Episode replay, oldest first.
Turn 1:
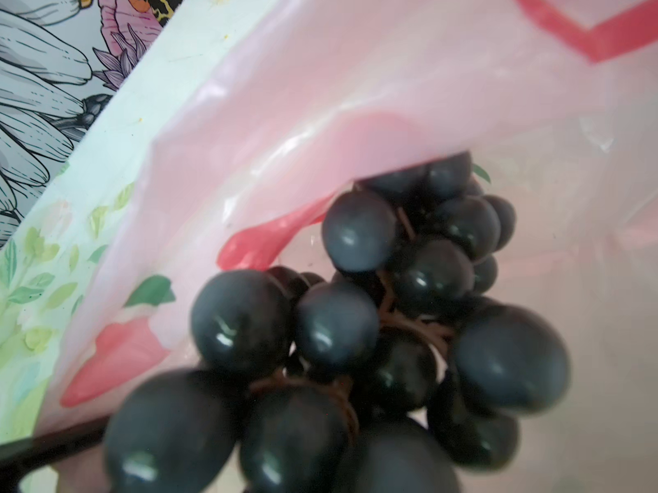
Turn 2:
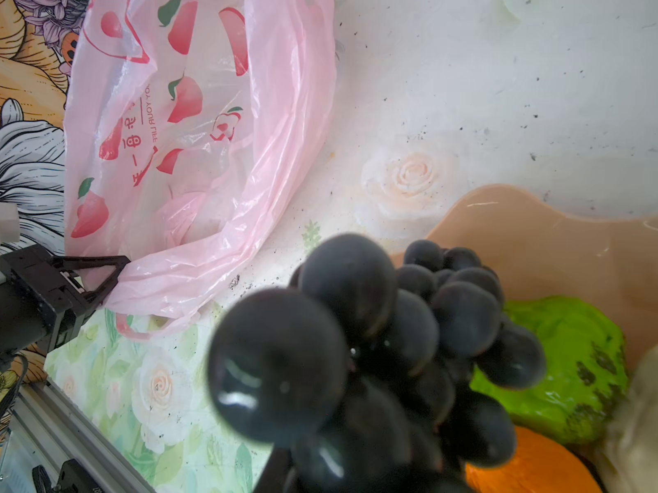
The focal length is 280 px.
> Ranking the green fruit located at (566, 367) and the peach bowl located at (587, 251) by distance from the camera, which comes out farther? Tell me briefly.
It's the peach bowl.
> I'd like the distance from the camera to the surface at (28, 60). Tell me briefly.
Looks like 0.456 m.
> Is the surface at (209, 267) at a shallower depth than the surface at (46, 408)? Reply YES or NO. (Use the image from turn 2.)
YES.
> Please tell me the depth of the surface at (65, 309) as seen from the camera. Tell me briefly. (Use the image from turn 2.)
It's roughly 0.253 m from the lens.
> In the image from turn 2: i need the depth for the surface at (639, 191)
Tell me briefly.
I'd say 0.177 m.
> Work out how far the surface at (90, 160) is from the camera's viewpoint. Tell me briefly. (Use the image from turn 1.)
About 0.293 m.
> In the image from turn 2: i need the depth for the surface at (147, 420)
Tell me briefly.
Roughly 0.336 m from the viewpoint.
